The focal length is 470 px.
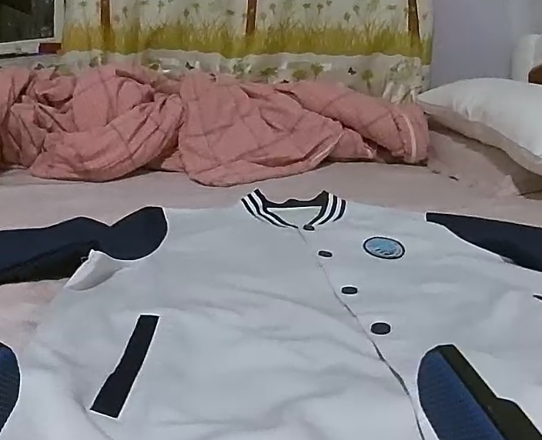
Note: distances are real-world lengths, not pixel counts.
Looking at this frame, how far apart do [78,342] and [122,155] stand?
80.3 cm

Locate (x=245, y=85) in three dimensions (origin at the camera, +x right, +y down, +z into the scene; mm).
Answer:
(-72, -399, 1356)

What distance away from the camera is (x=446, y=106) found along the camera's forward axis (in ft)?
4.195

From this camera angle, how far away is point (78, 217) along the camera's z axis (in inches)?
27.53

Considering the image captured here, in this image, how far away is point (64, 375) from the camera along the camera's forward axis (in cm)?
28.5

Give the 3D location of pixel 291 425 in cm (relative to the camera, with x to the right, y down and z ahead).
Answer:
(1.4, 11.6, 25.0)

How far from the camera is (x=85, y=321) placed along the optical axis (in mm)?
385

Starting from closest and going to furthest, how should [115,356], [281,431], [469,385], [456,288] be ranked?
[469,385] → [281,431] → [115,356] → [456,288]

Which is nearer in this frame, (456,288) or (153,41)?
(456,288)

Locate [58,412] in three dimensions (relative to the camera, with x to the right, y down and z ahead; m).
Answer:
(-0.124, 0.117, 0.245)

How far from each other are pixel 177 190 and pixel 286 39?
70.8 centimetres

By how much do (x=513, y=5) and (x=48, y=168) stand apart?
1.719 metres

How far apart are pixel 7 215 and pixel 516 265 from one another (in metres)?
0.818

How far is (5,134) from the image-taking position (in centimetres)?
108.8

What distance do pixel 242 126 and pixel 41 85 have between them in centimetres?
56.8

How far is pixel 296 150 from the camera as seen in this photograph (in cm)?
122.3

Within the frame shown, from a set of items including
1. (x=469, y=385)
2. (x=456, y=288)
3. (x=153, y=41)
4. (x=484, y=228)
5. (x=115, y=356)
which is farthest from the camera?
(x=153, y=41)

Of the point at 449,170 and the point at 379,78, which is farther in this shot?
the point at 379,78

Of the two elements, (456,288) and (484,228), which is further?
(484,228)

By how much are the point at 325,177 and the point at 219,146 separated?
27.9cm

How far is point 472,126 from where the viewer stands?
116.9 centimetres

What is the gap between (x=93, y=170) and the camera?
1050mm

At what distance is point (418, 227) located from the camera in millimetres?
749
